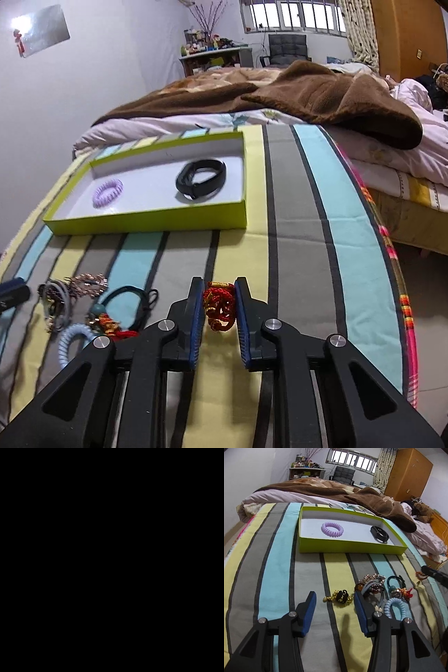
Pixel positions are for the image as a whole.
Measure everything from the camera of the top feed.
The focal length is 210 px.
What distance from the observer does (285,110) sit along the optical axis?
479mm

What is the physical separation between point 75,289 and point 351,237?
275 millimetres

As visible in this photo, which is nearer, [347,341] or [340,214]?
[347,341]

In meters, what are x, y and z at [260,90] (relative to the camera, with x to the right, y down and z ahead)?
(0.122, -0.439, 0.591)

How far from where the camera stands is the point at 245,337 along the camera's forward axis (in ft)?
0.241

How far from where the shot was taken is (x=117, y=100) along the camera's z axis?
1.358 meters

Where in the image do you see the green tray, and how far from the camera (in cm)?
[149,221], 19.8 cm

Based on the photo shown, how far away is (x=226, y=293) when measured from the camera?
11.6 centimetres

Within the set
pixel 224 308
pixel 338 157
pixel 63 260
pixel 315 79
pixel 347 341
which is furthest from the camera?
pixel 315 79

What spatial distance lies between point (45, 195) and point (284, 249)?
4.847 ft

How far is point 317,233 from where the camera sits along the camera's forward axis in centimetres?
17.8

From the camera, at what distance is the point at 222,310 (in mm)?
117

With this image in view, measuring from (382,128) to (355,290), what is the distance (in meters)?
0.429

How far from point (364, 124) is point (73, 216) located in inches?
23.64

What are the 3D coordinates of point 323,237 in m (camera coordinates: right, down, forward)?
(0.089, 0.011, 0.174)

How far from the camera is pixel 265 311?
8.9 centimetres

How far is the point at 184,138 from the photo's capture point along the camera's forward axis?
0.289m

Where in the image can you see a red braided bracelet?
(219, 307)

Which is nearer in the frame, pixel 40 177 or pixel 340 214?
pixel 340 214
